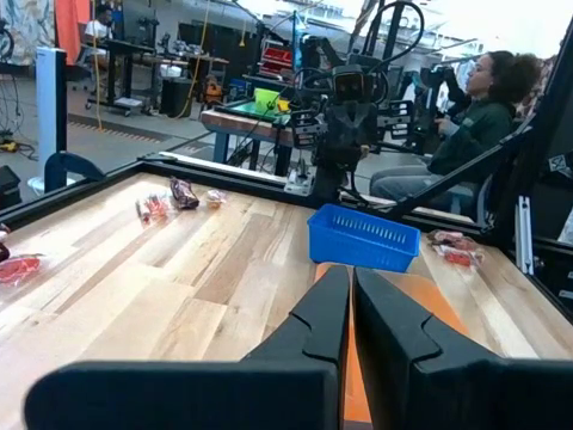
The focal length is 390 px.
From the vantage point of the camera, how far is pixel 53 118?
2.581 meters

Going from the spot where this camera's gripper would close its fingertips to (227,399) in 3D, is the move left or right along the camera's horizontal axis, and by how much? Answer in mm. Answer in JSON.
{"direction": "left", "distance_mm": 25}

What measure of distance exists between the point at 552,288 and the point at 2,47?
4.708 meters

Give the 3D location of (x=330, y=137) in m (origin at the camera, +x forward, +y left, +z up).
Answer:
(0.606, -0.069, 0.121)

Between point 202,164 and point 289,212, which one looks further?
point 202,164

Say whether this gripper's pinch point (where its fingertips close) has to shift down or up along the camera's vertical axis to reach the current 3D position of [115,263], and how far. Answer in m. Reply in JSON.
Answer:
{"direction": "down", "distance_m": 0.035}

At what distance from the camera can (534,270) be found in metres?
0.650

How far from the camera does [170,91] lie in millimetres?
4976

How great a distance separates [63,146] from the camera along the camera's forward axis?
8.946 ft

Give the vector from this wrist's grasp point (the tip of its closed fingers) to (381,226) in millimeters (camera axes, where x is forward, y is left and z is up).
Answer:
(489, -130, 2)

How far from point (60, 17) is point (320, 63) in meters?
4.262

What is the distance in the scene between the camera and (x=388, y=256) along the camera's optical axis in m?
0.494

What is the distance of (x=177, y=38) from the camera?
439.5cm

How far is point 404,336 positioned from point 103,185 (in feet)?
2.222

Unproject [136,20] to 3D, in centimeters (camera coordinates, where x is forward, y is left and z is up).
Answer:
(428.8, 160.2, 208.6)

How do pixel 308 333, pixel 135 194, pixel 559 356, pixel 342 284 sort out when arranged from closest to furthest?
1. pixel 308 333
2. pixel 342 284
3. pixel 559 356
4. pixel 135 194

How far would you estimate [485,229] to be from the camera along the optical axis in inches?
29.54

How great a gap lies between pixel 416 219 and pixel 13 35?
442.4 cm

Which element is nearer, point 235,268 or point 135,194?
point 235,268

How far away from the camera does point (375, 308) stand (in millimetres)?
77

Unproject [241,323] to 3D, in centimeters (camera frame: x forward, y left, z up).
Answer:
(39.2, 4.4, -10.8)

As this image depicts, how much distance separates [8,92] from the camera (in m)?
4.061

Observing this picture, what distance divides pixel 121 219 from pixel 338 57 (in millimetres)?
413

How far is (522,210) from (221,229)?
554 mm

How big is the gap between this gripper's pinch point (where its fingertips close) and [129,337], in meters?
0.299

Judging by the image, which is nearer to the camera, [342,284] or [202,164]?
[342,284]

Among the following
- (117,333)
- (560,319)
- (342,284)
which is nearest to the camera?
(342,284)
